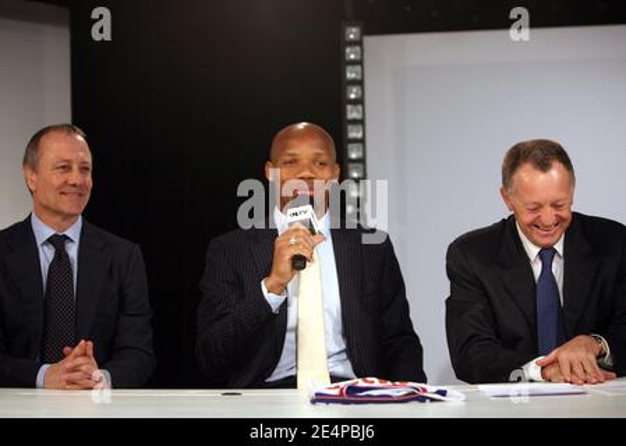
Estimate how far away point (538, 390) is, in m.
2.543
